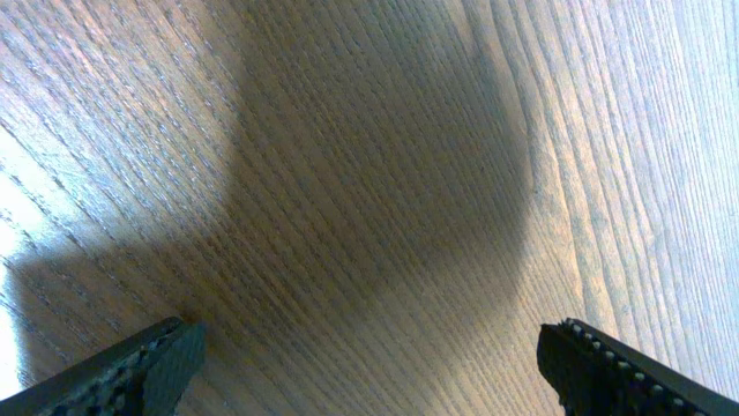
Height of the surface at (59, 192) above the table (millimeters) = 0
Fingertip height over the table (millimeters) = 28
